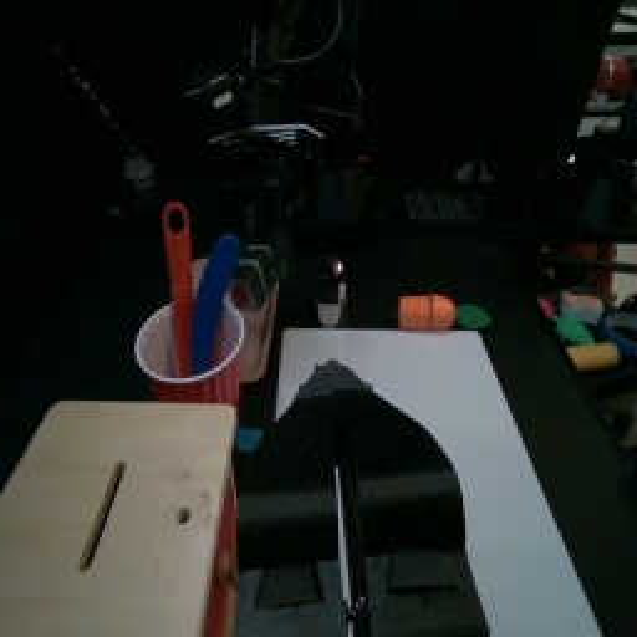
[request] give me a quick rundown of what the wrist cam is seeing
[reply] A black gripper points forward over a dark work surface with a flat white board on it. To the left are a light wooden box with a slot in its top and a cup holding two long-handled items, and an orange object with a green leaf-shaped piece sits past the board. More small colorful items are off to the right, and the background is mostly dark equipment.
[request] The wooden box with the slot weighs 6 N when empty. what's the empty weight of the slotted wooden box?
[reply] It weighs 6 N when empty.
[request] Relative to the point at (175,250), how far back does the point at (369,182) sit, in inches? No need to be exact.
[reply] around 18 in
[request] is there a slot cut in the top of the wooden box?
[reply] Yes, there's a long narrow slot in it.
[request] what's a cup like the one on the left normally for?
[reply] holding drinks
